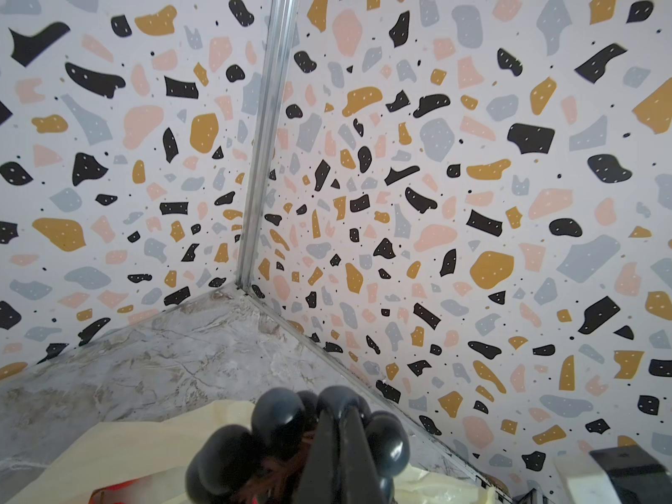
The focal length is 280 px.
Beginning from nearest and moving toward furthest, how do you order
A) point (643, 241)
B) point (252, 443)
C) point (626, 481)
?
point (252, 443) < point (626, 481) < point (643, 241)

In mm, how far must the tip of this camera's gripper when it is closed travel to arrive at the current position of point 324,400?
8

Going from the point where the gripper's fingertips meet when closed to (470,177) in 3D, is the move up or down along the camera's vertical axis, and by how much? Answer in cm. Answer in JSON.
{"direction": "up", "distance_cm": 16.3}

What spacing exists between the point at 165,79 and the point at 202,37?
0.276ft

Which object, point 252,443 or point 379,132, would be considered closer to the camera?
point 252,443

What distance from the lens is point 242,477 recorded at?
0.298 feet

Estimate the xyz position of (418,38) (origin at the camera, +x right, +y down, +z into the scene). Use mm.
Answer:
(127, -305, 443)

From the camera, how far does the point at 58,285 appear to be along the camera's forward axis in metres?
0.420

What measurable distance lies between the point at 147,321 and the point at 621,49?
806 mm

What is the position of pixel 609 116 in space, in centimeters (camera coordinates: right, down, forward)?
(34.3, -15.9, 36.0)

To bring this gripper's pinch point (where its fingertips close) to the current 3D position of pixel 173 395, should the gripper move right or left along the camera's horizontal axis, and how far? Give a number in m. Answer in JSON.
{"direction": "left", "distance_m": 0.253}

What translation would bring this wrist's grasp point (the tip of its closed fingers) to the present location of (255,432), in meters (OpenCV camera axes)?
(-0.028, 0.004, 0.001)

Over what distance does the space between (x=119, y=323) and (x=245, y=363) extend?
243 mm

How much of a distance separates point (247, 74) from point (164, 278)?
0.398 meters

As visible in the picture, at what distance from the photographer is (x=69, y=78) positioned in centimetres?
34.2

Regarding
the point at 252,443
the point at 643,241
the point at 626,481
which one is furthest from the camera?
the point at 643,241

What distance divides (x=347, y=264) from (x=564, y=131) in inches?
15.40

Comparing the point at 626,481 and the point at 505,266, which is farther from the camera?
the point at 505,266

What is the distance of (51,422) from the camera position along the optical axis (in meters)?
0.360

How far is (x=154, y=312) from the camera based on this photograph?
572mm

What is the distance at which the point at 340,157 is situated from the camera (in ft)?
1.789

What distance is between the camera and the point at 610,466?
0.151 meters

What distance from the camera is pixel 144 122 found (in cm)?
42.6

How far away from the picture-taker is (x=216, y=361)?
1.654 ft

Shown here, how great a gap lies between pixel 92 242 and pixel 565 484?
593 mm

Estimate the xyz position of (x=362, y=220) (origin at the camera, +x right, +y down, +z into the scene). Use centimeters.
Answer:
(5.1, -5.5, 55.1)

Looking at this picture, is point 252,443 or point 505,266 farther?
point 505,266
